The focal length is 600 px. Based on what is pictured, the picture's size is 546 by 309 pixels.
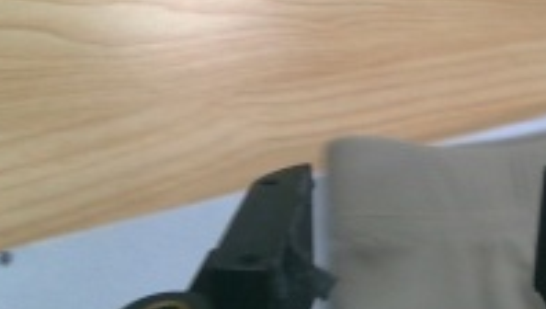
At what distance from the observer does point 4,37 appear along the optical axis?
185 millimetres

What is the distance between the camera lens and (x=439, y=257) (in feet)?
0.443

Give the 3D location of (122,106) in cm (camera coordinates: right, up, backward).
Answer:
(-4.1, 1.3, -17.7)

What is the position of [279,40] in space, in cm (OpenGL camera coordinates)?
(0.3, 3.7, -20.0)

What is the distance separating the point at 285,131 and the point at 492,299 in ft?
0.258

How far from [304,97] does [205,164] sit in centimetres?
3.9

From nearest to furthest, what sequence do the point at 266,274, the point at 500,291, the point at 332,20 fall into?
the point at 266,274 → the point at 500,291 → the point at 332,20

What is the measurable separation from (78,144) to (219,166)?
0.037 meters

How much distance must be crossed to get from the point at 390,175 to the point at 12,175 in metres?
0.096

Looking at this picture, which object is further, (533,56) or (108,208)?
(533,56)

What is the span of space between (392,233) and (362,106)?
61mm

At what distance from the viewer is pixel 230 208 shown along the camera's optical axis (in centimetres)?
13.9

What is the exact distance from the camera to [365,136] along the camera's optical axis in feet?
0.554

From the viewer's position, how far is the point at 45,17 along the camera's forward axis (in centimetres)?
19.2

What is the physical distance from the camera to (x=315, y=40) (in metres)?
0.203

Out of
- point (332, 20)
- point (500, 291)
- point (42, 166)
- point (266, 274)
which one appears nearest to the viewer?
point (266, 274)

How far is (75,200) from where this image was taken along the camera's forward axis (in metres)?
0.159

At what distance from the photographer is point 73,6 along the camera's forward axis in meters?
0.195

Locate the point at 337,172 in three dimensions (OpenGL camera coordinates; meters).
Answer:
(0.018, -0.005, -0.158)

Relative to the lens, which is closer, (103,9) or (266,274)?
(266,274)

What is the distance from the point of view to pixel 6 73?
0.178 metres

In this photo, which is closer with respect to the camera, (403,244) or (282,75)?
(403,244)

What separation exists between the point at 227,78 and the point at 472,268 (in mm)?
95
